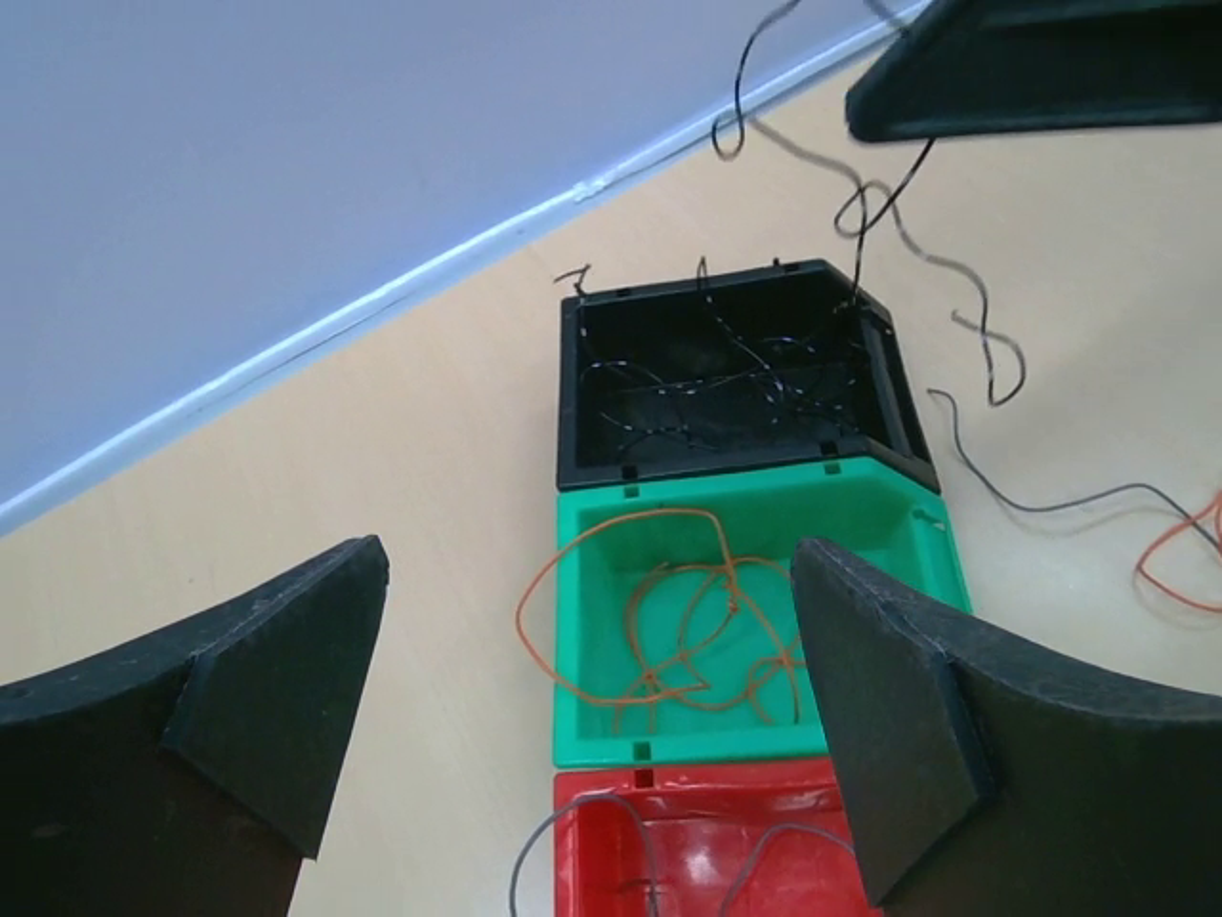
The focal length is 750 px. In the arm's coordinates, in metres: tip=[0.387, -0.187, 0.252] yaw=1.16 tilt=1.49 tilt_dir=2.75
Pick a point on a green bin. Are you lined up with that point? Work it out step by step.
Green bin: at (575, 652)
Going straight down, the gripper lands at: (680, 745)
Offset right in the picture ~ -0.039 m
Offset up in the picture ~ 0.037 m
Picture right, in the arm's axes = (cos(yaw), sin(yaw)) = (cos(1.16), sin(1.16)) = (0.399, 0.917)
Picture up, in the arm's axes = (-sin(yaw), cos(yaw)) = (-0.917, 0.399)
Move = offset right * picture right + offset up * picture up = -0.039 * (0.399, 0.917) + 0.037 * (-0.917, 0.399) = (-0.049, -0.021) m
Target = tip + move = (0.387, -0.187) + (-0.049, -0.021) = (0.338, -0.208) m
Distance to move = sqrt((-0.049)**2 + (-0.021)**2) = 0.053 m
Lined up (within 0.02 m)? 0.053 >= 0.02, so no
